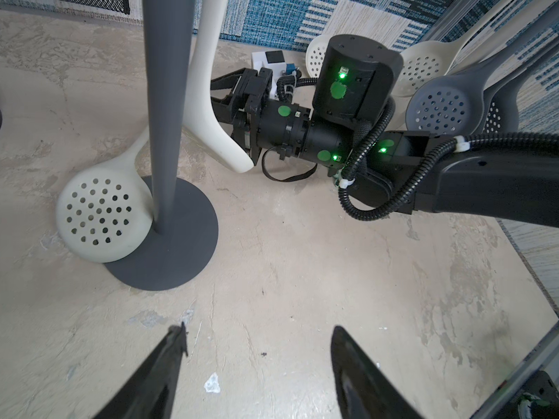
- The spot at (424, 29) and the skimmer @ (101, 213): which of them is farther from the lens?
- My answer is the spot at (424, 29).
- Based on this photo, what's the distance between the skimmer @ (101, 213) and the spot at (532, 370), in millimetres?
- Around 710 millimetres, point to point.
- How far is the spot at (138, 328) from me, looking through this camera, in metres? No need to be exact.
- It's about 0.24 metres away.
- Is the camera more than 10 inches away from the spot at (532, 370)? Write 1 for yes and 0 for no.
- 1
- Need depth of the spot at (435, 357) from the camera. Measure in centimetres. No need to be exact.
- Looks like 38 centimetres.
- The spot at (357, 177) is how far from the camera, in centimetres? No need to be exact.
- Its depth is about 24 centimetres.
